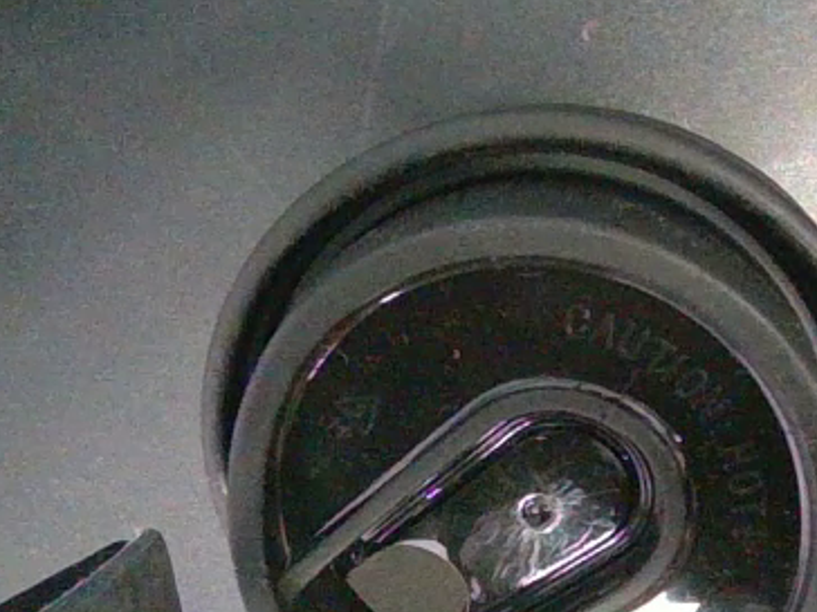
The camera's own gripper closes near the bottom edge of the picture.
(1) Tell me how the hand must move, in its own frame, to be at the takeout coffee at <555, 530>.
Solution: Using the gripper's own axes, the move from the fingertips to the takeout coffee at <555, 530> is 1 mm right, 2 mm up and 8 mm forward.
